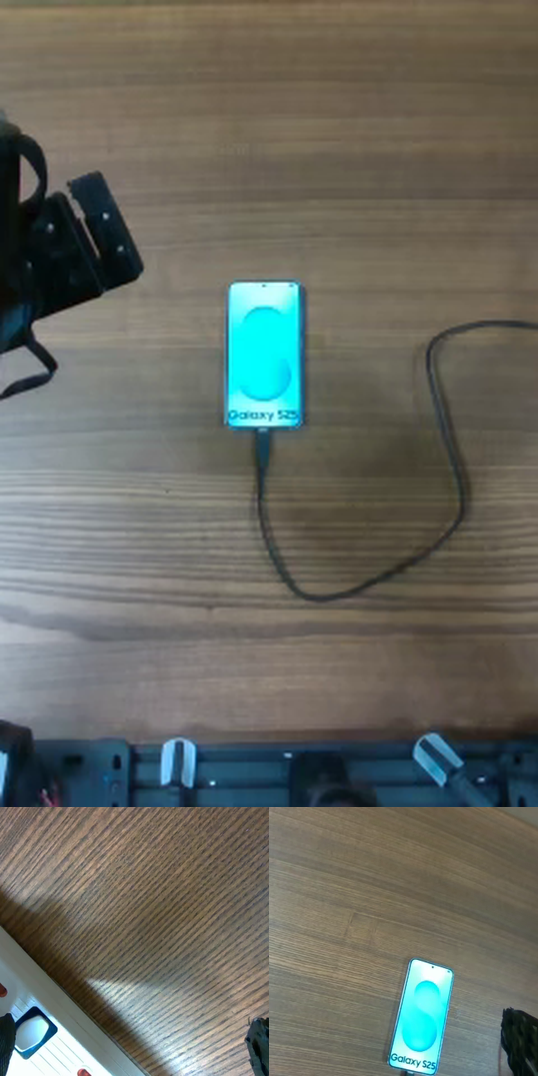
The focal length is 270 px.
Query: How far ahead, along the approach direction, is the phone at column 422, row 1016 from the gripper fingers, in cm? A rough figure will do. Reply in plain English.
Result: In the gripper's forward direction, the gap from the tips to the phone at column 422, row 1016 measures 21 centimeters.
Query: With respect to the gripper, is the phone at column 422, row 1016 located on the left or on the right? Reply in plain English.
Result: Relative to the gripper, the phone at column 422, row 1016 is on the right.
